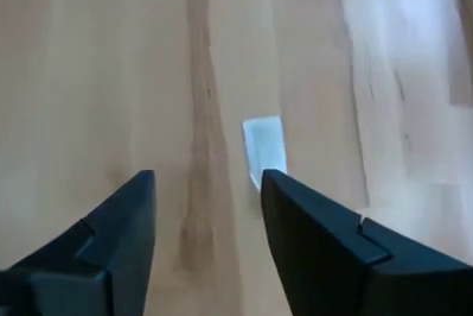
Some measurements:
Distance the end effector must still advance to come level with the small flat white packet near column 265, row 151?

It's 10.4 cm.

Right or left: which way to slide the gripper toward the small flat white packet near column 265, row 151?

Going by the photo, right.

